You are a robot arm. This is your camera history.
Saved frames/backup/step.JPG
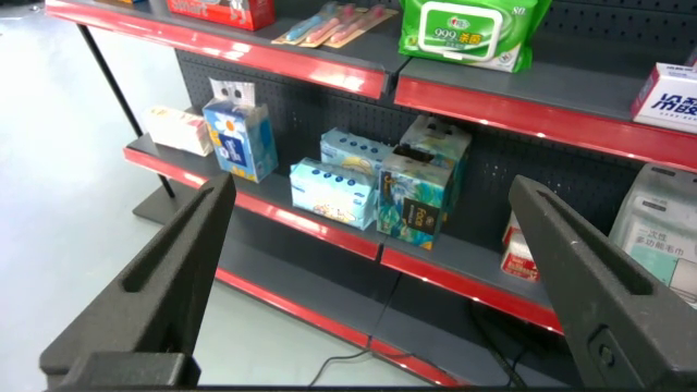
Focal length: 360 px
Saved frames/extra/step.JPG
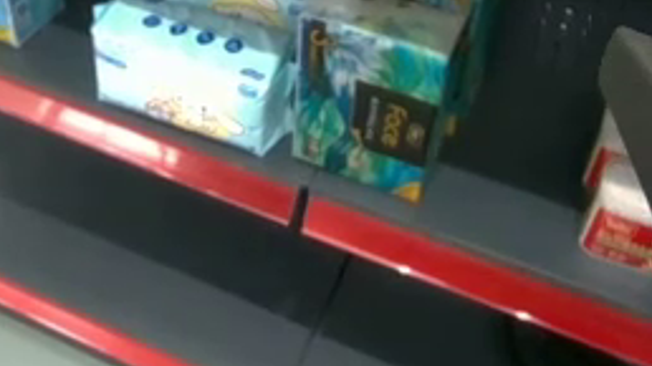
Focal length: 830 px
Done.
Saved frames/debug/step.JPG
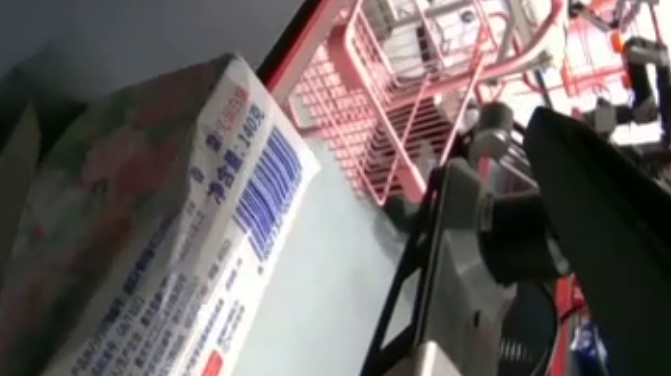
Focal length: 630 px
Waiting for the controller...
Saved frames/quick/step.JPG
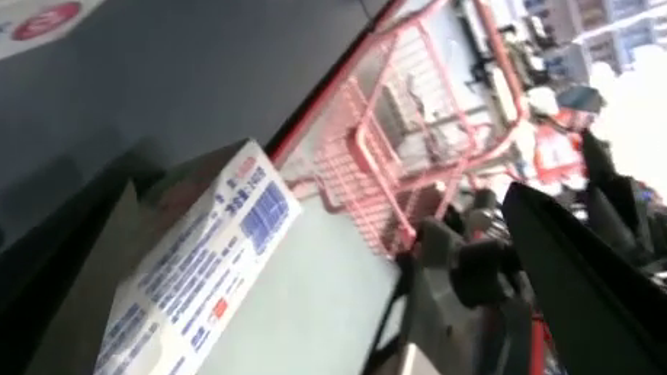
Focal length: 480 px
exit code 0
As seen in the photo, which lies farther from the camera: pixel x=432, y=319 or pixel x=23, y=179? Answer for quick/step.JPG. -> pixel x=432, y=319
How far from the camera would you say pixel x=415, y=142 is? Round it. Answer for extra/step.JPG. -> approx. 75 centimeters
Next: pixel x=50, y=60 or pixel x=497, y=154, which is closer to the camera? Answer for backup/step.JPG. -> pixel x=497, y=154
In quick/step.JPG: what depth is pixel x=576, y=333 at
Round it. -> approx. 10 centimeters
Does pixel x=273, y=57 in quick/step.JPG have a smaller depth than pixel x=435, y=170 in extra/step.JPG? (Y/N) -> Y
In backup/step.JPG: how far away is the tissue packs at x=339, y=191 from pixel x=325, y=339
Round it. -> approx. 56 centimeters
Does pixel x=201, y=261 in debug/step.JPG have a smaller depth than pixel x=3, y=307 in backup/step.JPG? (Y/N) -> Y
